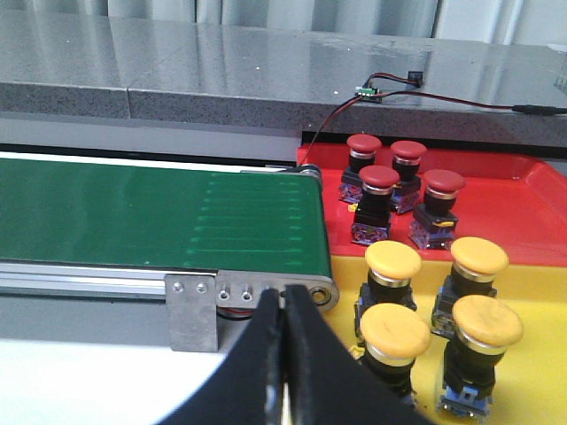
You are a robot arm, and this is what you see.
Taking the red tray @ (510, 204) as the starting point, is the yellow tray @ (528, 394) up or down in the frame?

down

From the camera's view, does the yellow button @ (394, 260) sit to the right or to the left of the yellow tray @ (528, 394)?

left

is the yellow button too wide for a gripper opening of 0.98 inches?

yes

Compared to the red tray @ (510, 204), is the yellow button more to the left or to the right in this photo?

left

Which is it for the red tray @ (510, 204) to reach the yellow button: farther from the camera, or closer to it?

closer

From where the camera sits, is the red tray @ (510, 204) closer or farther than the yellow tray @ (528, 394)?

farther

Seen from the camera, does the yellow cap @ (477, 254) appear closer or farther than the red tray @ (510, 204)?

closer

